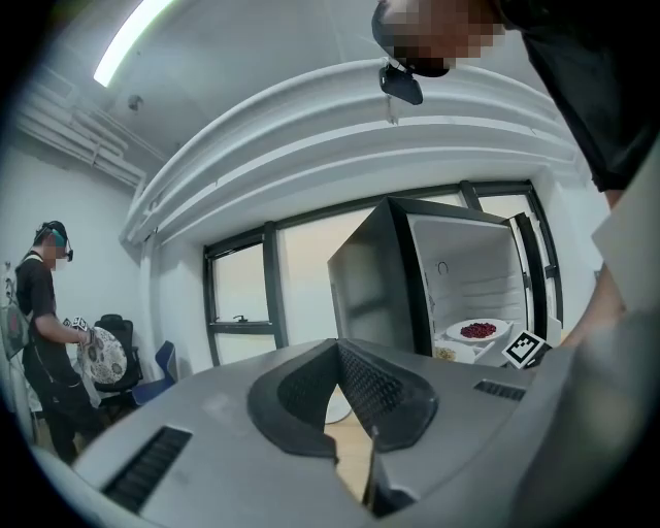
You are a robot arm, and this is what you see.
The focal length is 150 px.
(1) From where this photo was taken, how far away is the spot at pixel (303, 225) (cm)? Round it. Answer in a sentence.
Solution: The camera sees the spot at pixel (303, 225) at a depth of 124 cm.
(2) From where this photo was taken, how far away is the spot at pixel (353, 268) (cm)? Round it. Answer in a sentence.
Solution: The camera sees the spot at pixel (353, 268) at a depth of 28 cm.
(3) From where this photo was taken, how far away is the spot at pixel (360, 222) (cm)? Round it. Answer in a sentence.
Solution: The camera sees the spot at pixel (360, 222) at a depth of 114 cm.
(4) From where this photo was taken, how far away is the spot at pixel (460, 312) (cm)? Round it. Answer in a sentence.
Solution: The camera sees the spot at pixel (460, 312) at a depth of 40 cm.
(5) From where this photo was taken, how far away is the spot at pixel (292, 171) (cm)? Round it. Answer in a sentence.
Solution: The camera sees the spot at pixel (292, 171) at a depth of 97 cm.
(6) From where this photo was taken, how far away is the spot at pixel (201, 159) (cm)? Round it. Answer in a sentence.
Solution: The camera sees the spot at pixel (201, 159) at a depth of 69 cm.
